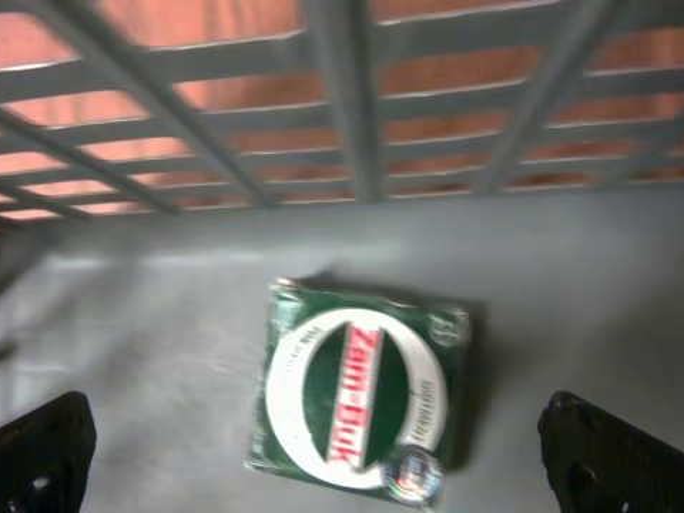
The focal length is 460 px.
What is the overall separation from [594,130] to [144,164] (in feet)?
0.357

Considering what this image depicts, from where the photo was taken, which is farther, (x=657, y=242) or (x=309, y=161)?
(x=657, y=242)

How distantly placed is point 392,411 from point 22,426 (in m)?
0.100

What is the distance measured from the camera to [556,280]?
162 millimetres

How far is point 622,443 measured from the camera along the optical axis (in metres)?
0.073

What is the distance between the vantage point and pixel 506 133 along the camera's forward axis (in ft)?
0.349

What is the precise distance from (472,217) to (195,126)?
0.342 feet

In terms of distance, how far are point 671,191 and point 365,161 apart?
10.6cm

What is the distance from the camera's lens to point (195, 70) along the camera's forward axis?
0.242 ft

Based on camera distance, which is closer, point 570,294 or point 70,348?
point 570,294

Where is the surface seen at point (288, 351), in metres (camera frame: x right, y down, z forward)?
(-0.018, 0.031, 0.149)

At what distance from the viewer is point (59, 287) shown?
0.184m

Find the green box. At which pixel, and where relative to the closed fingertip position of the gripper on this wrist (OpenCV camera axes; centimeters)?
(359, 392), offset (1.2, 0.9, 5.0)

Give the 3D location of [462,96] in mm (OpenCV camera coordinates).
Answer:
(22, -30, 87)

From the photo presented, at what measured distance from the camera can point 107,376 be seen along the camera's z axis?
18.1 centimetres

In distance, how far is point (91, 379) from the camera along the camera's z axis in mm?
181

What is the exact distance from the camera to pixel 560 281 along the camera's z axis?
0.531 ft

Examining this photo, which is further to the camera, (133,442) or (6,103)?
(133,442)

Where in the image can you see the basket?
(338, 86)
